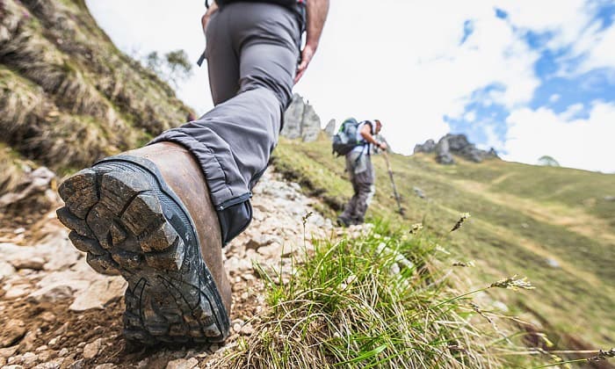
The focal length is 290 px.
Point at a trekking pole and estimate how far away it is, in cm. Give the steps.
Location: (393, 184)
Edges: (384, 151), (401, 214)
Span in the image = sqrt((401 - 384)**2 + (214 - 151)**2) = 65 px
Real span ~ 95.0 cm
Depth = focal length * real span / span in the image = 290 * 95.0 / 65 = 423.8 cm
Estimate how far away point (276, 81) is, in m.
1.013
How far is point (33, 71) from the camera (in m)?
1.852
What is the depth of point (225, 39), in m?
1.095
